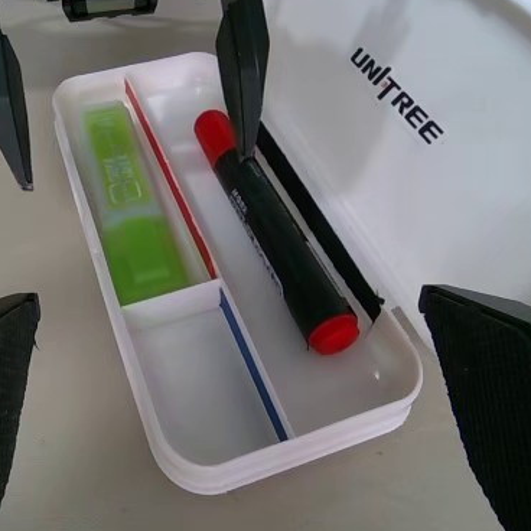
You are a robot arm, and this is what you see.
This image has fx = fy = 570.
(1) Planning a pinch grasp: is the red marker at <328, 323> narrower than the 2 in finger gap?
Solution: yes
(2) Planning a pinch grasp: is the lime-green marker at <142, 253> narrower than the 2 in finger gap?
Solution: yes
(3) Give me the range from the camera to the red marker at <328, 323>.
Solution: 18.9 cm
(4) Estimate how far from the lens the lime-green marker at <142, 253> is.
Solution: 21.2 cm
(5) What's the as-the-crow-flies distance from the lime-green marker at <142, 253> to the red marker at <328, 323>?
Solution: 7.1 cm
